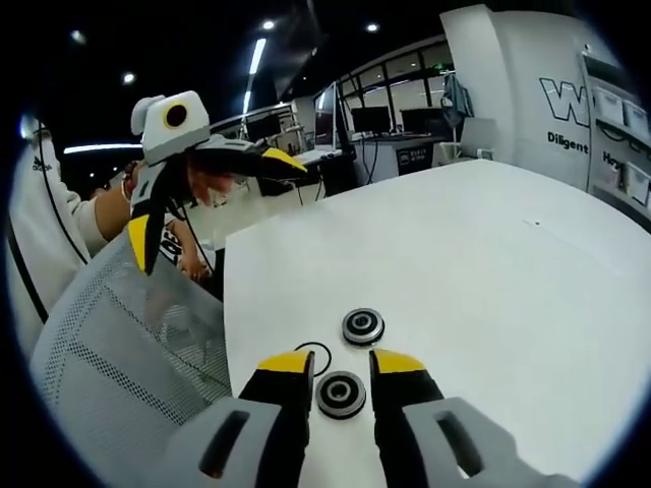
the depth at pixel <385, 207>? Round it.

~0.5 m.

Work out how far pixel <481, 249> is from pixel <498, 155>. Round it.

~2.1 m.

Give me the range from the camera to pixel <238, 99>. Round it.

~3.6 m.

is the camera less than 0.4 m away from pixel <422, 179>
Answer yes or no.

No.

